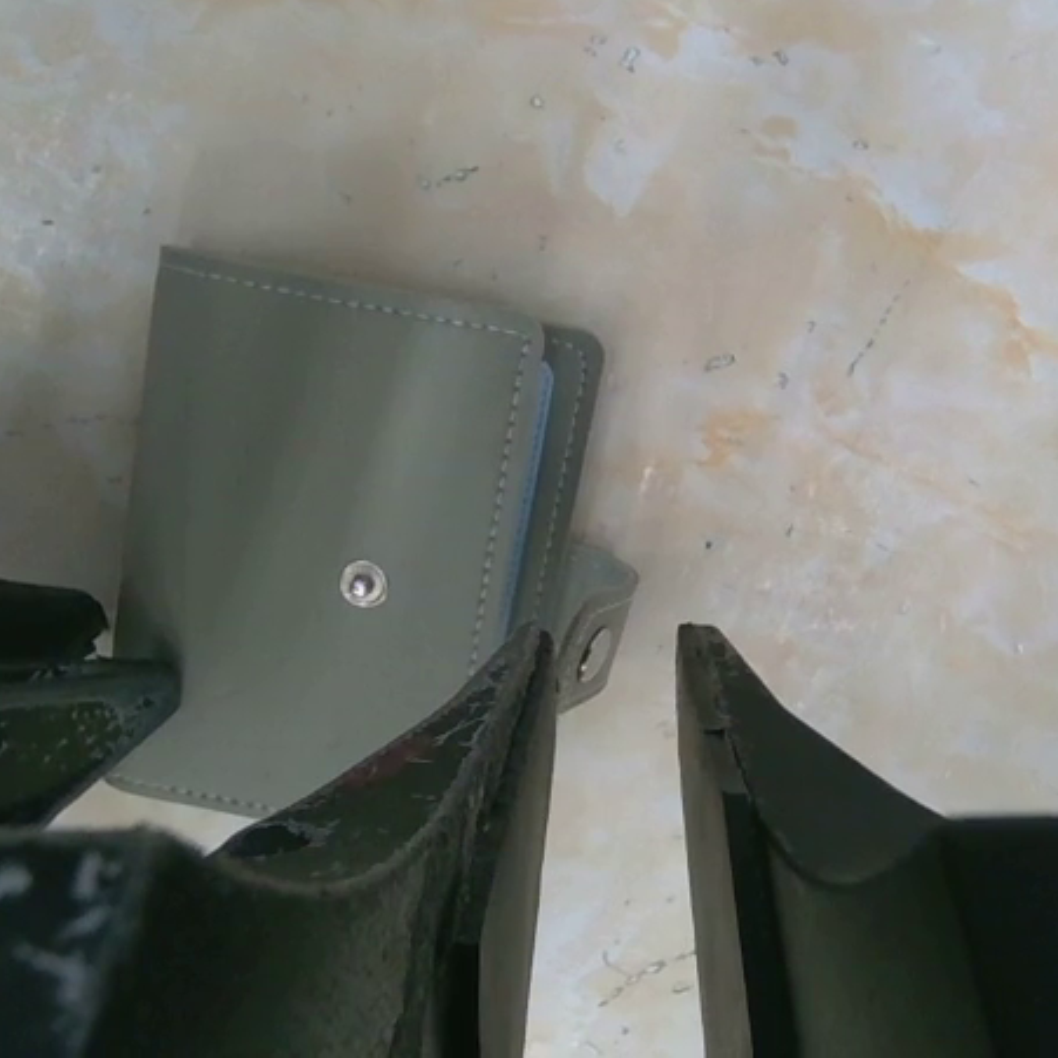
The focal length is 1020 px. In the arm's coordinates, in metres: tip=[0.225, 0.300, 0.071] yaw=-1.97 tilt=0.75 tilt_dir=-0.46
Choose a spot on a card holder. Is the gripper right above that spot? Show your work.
Card holder: pixel (364, 414)
Spot straight below the gripper: (607, 569)
Offset right in the image ≈ -0.043 m
Offset up in the image ≈ 0.032 m
Image right, in the arm's axes = (cos(yaw), sin(yaw)) = (cos(-1.97), sin(-1.97)) = (-0.389, -0.921)
Image up, in the arm's axes = (-sin(yaw), cos(yaw)) = (0.921, -0.389)
Move = offset right × image right + offset up × image up = -0.043 × (-0.389, -0.921) + 0.032 × (0.921, -0.389) = (0.046, 0.027) m
Target = tip + move = (0.225, 0.300) + (0.046, 0.027) = (0.271, 0.327) m
Length of the move = √(0.046² + 0.027²) = 0.053 m
Lined up (within 0.02 m)? 0.053 ≥ 0.02, so no
